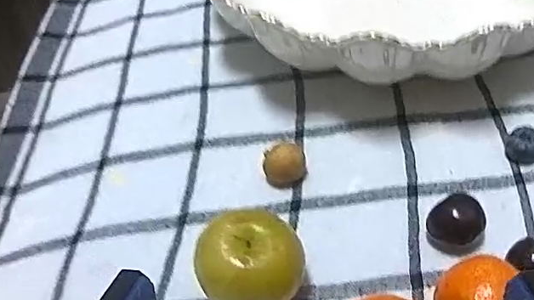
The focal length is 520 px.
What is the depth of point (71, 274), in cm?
24.3
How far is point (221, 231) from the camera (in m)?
0.21
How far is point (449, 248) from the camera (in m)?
0.25
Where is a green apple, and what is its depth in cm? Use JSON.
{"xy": [247, 262], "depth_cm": 20.4}
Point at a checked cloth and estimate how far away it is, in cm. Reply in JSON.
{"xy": [183, 103], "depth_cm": 33.2}
